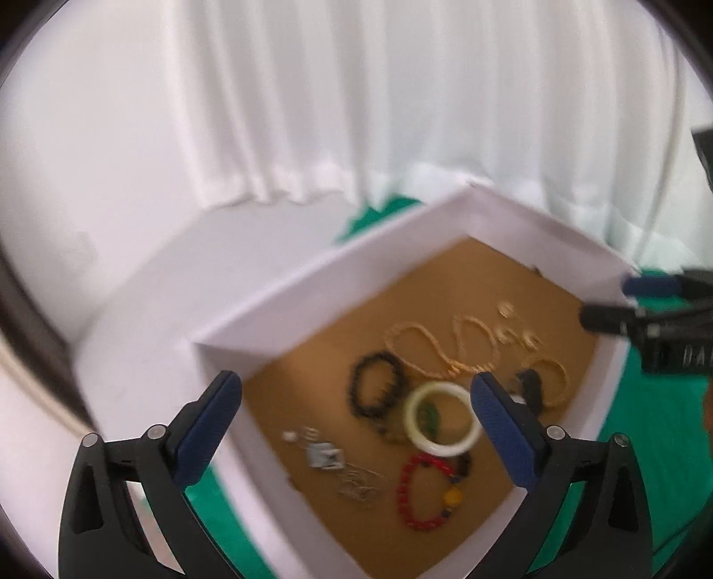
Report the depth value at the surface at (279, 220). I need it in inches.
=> The depth is 25.0 inches.
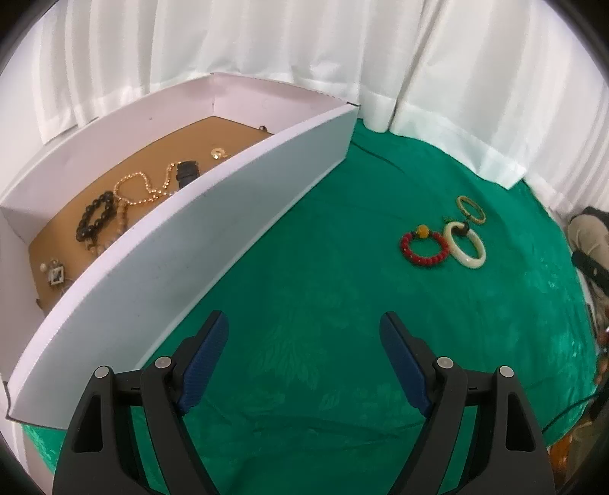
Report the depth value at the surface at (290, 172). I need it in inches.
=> The depth is 8.7 inches.
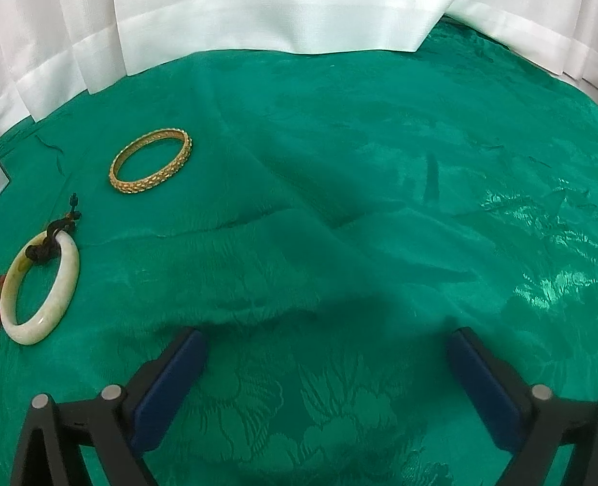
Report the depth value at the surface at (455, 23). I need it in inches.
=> The depth is 13.9 inches.
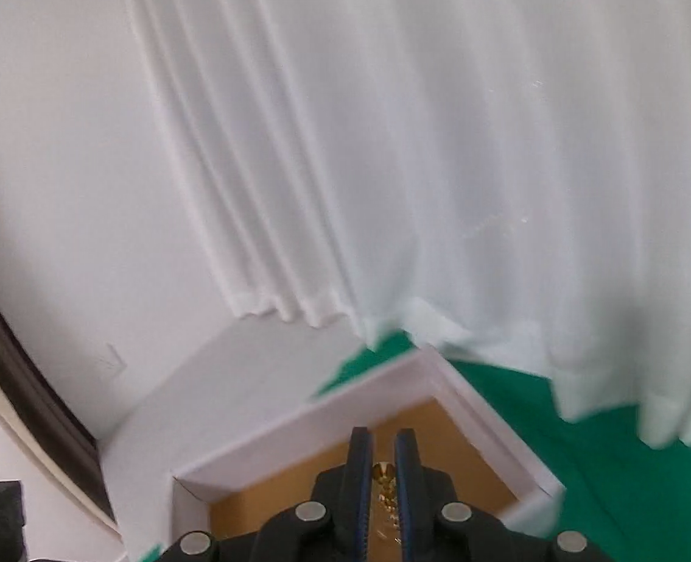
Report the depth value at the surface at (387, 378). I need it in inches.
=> The depth is 21.6 inches.
